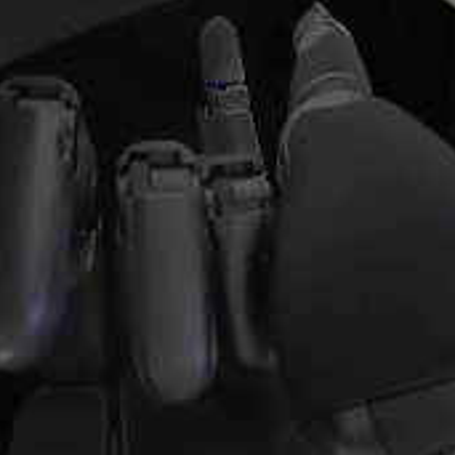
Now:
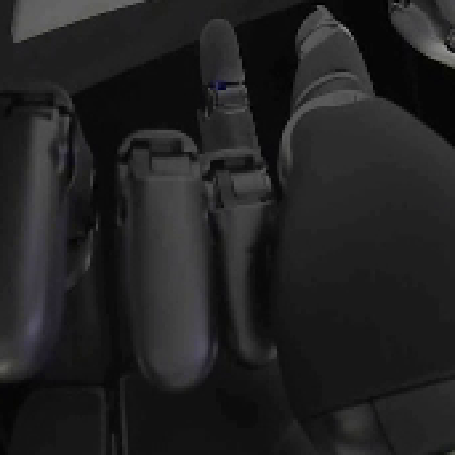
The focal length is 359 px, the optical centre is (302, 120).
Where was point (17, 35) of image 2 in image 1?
out of view
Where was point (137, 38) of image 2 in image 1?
out of view
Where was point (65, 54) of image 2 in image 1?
out of view
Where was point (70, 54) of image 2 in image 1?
out of view
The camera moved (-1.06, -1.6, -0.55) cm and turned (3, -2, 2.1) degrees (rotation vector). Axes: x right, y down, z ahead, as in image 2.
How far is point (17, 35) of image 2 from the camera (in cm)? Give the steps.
Match in image 1: out of view, so can't triangulate
Estimated depth ≈ 16.7 cm
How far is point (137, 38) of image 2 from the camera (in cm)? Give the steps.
Match in image 1: out of view, so can't triangulate
Estimated depth ≈ 31.9 cm
